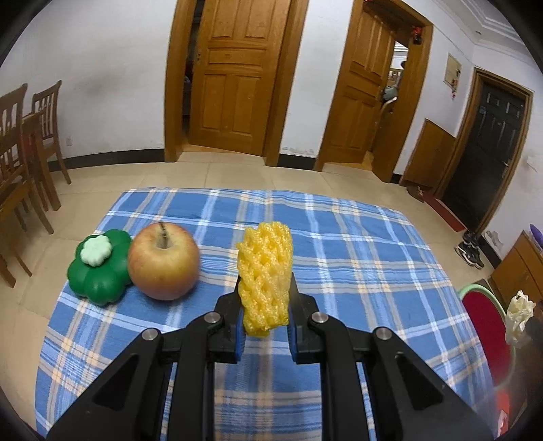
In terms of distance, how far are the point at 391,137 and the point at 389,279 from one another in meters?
2.306

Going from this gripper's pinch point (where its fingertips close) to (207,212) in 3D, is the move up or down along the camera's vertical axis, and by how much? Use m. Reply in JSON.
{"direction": "up", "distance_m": 0.051}

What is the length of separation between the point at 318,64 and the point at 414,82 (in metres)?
1.116

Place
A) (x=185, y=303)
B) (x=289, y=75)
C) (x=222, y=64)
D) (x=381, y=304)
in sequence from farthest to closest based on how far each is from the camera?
(x=222, y=64)
(x=289, y=75)
(x=381, y=304)
(x=185, y=303)

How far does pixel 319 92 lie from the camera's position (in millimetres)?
1411

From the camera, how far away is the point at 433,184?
2.137 m

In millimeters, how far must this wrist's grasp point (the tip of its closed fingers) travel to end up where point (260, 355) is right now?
77

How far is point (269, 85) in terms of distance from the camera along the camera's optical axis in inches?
59.44

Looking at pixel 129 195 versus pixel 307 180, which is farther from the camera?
pixel 307 180

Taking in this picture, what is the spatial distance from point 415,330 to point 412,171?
2.514 meters

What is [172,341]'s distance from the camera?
6.4 cm

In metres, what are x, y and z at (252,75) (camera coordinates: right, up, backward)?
(-0.142, 1.289, -1.475)

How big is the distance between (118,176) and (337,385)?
6.016 ft

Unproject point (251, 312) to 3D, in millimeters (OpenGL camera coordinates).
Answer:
(-8, -38, -83)

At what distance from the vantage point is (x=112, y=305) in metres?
0.150

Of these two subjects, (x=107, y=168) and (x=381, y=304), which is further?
(x=107, y=168)

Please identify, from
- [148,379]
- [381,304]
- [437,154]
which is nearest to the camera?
[148,379]

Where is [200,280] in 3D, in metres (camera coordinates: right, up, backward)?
(-0.069, -0.056, -0.198)

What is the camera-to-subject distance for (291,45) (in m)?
1.138

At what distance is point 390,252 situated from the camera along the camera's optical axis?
276 mm

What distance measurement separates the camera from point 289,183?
5.314 feet

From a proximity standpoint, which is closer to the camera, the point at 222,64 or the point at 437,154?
the point at 222,64

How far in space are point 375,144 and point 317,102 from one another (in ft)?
4.779

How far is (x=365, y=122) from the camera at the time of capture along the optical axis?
6.601 feet

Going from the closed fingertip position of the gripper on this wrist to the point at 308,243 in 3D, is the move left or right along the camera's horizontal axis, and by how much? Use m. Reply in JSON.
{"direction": "right", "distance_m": 0.051}

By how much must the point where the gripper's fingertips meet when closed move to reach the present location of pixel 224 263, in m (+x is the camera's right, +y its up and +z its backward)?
(-0.048, -0.008, -0.090)

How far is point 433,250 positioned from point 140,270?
5.766 ft
